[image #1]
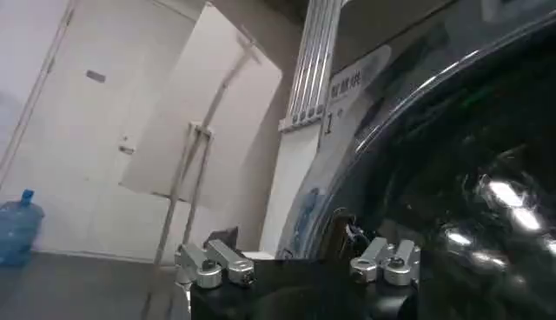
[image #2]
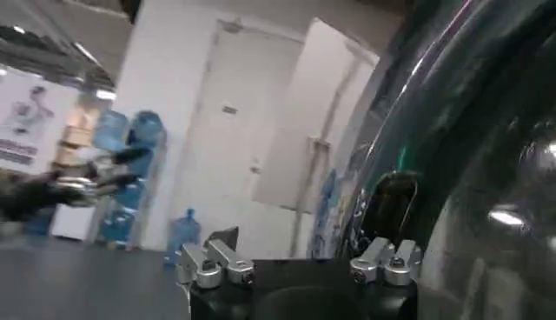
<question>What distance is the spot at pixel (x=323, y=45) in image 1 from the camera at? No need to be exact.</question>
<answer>Approx. 2.0 m</answer>
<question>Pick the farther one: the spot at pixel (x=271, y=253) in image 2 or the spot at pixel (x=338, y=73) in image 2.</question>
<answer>The spot at pixel (x=271, y=253) in image 2</answer>
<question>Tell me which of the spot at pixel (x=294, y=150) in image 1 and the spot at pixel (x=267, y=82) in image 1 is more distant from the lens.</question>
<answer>The spot at pixel (x=294, y=150) in image 1</answer>
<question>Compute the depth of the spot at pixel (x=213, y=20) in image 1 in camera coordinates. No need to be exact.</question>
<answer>Approx. 1.3 m</answer>
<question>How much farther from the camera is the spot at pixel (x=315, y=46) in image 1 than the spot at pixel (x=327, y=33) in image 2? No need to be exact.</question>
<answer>0.7 m</answer>
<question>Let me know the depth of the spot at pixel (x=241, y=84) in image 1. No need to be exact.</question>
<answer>Approx. 1.5 m</answer>
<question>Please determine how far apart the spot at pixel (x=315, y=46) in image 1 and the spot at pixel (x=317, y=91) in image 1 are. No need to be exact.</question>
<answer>Approx. 0.4 m</answer>
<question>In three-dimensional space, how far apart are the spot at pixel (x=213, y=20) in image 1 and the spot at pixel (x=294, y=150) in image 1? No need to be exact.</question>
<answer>Approx. 1.0 m</answer>
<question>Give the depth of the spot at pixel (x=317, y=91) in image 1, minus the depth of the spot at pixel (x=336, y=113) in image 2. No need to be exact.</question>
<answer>0.4 m</answer>
